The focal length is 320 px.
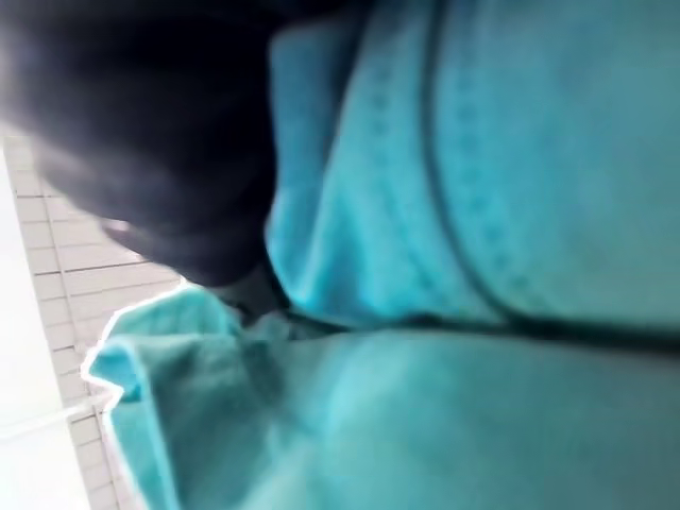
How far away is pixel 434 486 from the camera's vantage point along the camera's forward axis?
0.212 ft

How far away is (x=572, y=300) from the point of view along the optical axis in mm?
70

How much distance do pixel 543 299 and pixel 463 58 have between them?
2.29 inches

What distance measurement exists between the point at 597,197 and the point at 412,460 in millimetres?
65

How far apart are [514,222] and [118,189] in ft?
0.30

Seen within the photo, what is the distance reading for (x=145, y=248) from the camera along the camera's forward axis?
0.09 m

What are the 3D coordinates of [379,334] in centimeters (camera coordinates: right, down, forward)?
(1.3, 1.8, 8.3)

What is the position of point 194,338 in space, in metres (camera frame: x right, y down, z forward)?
(-0.042, 0.022, 0.100)

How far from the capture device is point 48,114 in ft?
0.20

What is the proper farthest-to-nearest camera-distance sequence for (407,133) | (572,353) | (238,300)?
(238,300), (407,133), (572,353)

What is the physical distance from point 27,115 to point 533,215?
0.347 feet

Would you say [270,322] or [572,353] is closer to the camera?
[572,353]

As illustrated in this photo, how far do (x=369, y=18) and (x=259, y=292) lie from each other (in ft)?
0.25

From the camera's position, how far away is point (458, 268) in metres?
0.08

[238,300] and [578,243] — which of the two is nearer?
[578,243]

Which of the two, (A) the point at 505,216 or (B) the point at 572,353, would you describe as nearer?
(B) the point at 572,353

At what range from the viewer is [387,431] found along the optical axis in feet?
0.22

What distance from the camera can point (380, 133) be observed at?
0.258 feet

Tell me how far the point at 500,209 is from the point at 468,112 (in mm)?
24

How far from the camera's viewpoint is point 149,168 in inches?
2.60

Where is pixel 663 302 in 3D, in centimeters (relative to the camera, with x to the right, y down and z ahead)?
(6.4, 0.7, 6.0)

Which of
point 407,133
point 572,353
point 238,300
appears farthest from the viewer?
point 238,300

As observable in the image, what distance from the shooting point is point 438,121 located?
0.256 ft
